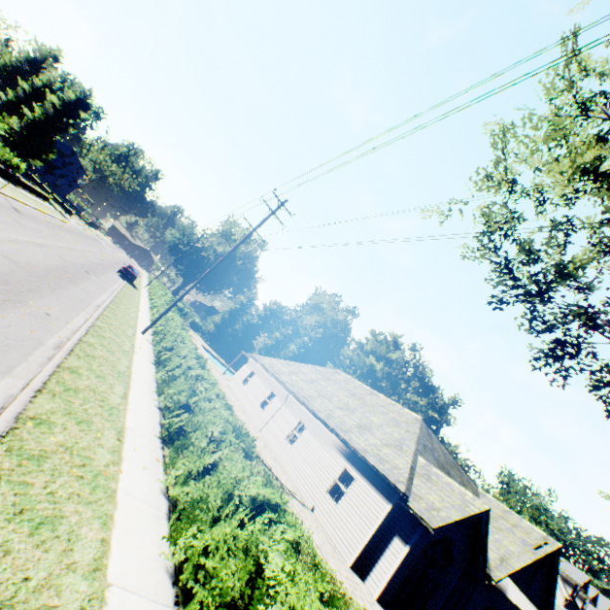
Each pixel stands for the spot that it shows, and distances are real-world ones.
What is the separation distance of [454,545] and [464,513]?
205 centimetres

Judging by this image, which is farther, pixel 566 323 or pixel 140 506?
pixel 566 323

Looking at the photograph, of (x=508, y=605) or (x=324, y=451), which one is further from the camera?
(x=508, y=605)

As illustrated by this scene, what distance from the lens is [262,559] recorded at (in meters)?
4.03

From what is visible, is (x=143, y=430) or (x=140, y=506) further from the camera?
(x=143, y=430)

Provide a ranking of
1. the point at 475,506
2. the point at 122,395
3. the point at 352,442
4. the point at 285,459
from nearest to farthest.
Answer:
the point at 122,395 → the point at 475,506 → the point at 352,442 → the point at 285,459

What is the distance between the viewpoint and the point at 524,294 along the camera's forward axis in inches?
404

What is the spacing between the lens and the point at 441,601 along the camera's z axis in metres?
13.1

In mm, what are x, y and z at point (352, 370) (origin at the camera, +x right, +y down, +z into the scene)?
(8244, 11490, 54078)

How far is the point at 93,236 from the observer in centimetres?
5287

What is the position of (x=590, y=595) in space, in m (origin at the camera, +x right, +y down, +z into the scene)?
(35.14, 35.88, 38.10)

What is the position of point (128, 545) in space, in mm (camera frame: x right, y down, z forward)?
(-2558, 3499, 4521)

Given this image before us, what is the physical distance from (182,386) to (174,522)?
457cm

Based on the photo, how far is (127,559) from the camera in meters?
4.30

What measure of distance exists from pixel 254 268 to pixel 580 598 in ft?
236

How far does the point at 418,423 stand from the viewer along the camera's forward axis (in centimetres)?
1951

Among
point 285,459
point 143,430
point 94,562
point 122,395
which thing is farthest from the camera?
point 285,459

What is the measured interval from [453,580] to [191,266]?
63810 millimetres

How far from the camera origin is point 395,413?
20576 millimetres

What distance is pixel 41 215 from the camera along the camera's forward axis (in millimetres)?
26064

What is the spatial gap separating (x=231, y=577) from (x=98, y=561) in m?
1.68

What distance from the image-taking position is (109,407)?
747 cm

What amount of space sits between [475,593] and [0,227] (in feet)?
95.5
